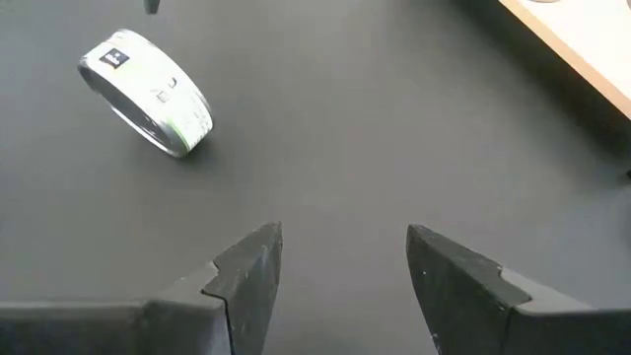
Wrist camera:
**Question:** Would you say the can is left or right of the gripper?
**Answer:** left

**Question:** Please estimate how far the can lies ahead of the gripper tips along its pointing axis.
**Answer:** 88 millimetres

